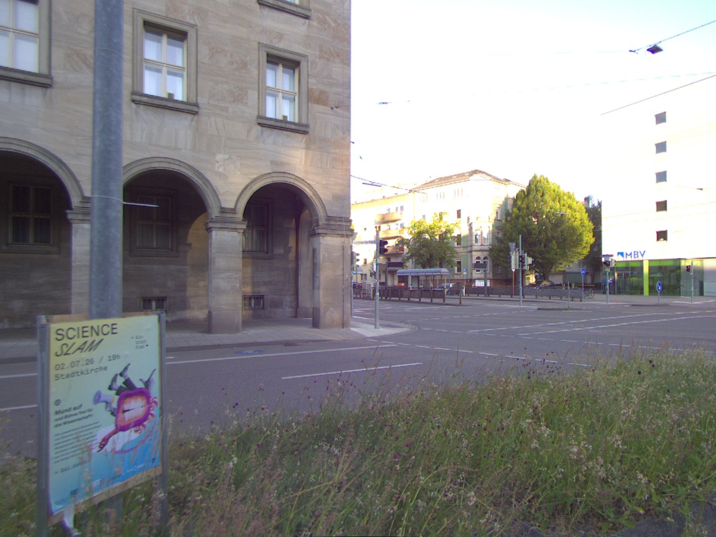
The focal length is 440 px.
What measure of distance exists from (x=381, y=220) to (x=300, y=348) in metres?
67.5

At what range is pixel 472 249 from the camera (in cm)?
6303

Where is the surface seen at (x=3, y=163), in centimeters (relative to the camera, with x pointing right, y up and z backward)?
(-1104, 314, -1394)

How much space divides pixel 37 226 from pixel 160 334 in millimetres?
5977

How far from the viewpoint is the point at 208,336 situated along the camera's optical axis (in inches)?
491

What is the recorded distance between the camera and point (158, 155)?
12.9 m

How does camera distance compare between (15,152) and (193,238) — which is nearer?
(15,152)

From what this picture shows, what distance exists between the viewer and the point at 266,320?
16.3m

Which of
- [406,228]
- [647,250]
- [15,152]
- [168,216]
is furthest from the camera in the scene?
[406,228]

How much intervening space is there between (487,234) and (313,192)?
52.1m

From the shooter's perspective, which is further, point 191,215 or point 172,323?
point 191,215

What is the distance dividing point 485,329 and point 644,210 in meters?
48.4

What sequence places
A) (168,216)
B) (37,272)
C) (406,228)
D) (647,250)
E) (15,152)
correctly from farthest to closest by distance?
(406,228), (647,250), (168,216), (37,272), (15,152)

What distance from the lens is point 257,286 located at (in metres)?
17.8

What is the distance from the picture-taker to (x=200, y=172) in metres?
13.5

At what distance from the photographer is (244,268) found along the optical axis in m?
17.5

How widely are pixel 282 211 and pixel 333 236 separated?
3722 mm

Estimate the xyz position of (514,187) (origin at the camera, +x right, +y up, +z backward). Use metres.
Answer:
(24.46, 12.12, -68.49)

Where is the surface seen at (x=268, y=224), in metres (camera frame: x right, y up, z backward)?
(-3.65, 1.70, -18.02)

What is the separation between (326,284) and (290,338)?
3057 mm

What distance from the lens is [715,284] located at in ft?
150

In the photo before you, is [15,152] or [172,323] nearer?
[15,152]

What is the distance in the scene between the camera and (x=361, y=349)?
35.1 feet
